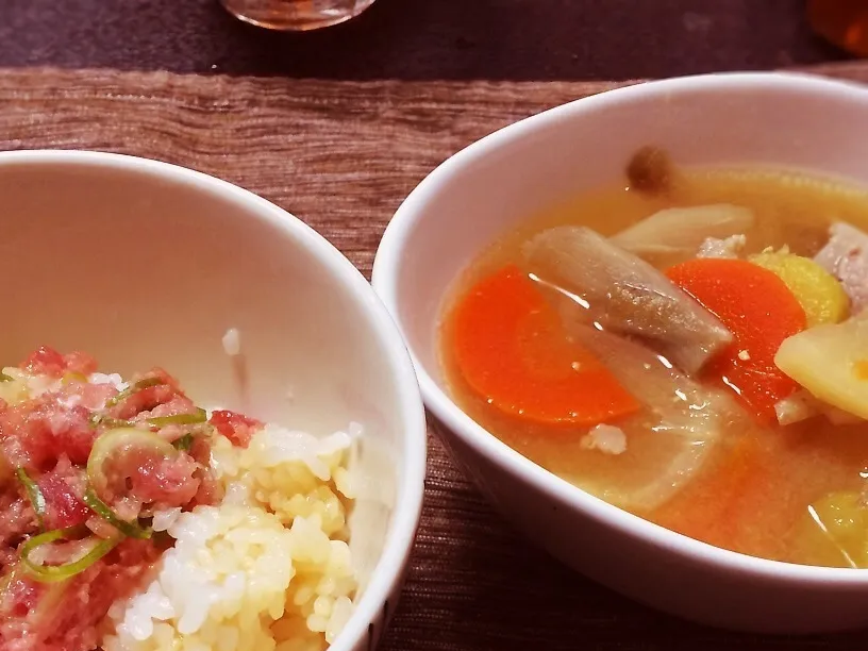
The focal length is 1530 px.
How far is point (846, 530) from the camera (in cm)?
27.5
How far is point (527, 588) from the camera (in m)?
0.277
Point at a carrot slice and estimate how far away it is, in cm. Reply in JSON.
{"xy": [530, 357], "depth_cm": 29.9}
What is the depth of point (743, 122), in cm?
32.7
